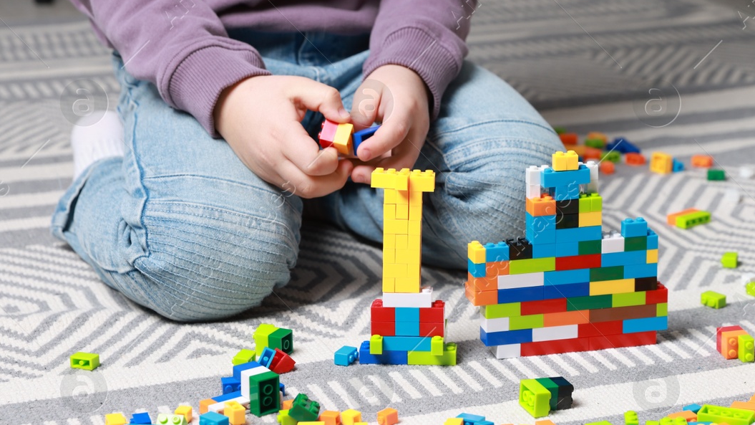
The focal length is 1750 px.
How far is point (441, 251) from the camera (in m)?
1.077
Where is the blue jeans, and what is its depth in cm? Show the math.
Position in the image: (252, 223)
Edge pixels: (53, 231), (554, 137)
Size in the image = √((554 - 53)² + (231 - 137)²) = 510 px
Actual size ≈ 30.1 cm
Distance = focal length · actual size / size in the image = 1750 · 30.1 / 510 = 103.3 cm
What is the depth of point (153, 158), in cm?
102.1
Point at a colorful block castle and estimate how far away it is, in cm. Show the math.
Position in the image: (567, 273)
Edge pixels: (471, 300), (656, 248)
Size in the image = √((656 - 471)² + (300 - 248)²) = 192 px
Actual size ≈ 10.6 cm
Distance = focal length · actual size / size in the image = 1750 · 10.6 / 192 = 96.6 cm
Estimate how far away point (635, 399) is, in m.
0.930
